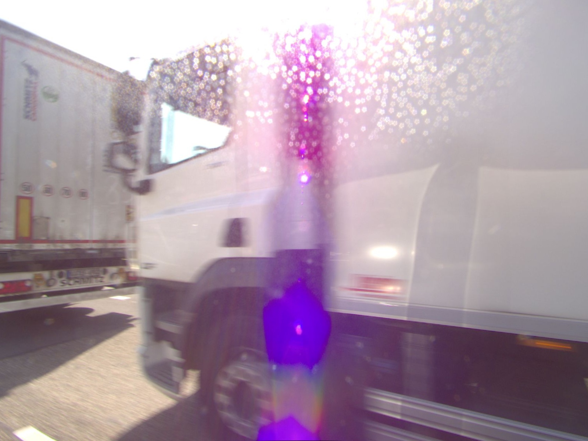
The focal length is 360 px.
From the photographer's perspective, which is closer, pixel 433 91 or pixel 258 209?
pixel 433 91

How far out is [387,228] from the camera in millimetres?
1540

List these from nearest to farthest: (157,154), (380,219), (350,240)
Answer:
(380,219) → (350,240) → (157,154)

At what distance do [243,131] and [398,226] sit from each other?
1.25 metres

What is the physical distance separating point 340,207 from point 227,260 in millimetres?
766

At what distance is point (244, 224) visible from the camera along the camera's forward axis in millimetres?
2169

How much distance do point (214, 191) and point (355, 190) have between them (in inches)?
44.6

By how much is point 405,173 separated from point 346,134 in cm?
50

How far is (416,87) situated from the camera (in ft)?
4.85

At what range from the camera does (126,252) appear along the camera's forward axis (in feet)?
9.10

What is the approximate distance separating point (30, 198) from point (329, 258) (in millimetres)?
4631

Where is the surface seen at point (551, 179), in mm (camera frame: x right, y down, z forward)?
(907, -138, 1265)

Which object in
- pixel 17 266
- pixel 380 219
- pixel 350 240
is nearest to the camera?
pixel 380 219

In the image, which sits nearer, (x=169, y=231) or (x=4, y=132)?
(x=169, y=231)

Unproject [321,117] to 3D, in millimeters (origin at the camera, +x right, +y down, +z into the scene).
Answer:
(154, -555, 2030)

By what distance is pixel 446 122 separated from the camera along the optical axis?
1.42 meters

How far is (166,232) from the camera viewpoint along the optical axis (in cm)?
262

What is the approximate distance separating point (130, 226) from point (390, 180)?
84.4 inches

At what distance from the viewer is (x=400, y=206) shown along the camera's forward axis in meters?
1.59

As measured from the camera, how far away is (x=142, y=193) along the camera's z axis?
9.04 feet

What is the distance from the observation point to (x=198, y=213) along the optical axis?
2.42 metres

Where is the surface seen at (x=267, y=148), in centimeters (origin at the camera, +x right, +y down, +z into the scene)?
(-16, -42, 222)

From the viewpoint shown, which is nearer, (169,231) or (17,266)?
(169,231)
